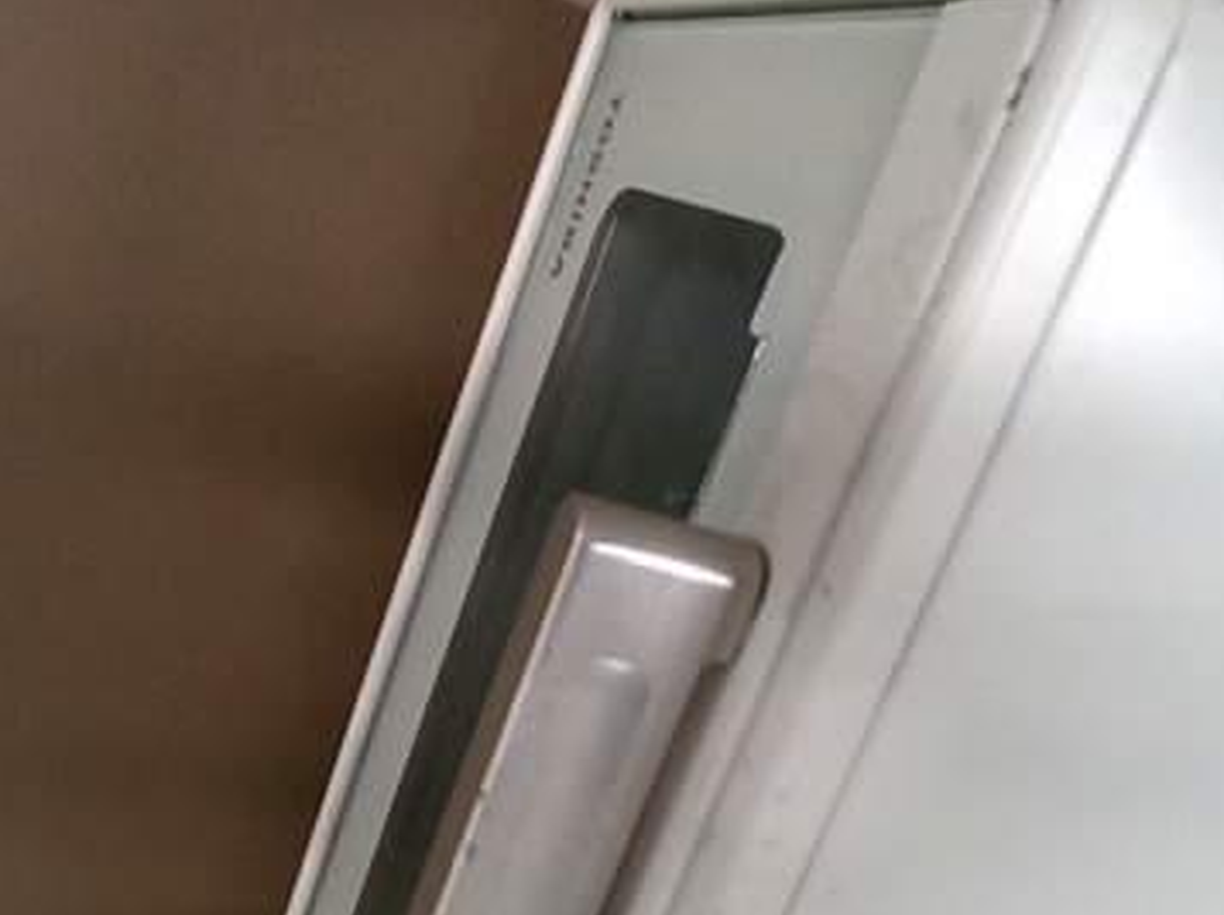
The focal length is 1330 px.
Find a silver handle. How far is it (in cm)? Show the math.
Pixel: (639, 601)
Opposite edges: (455, 791), (621, 856)
Span in pixels = sqrt((621 - 455)**2 + (856 - 791)**2) = 178 px
True span ~ 2.4 cm
Distance from the camera = focal length * true span / span in pixels = 1330 * 2.4 / 178 = 17.9 cm
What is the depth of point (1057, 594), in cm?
16.9
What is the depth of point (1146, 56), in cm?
14.7
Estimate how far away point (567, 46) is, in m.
0.326
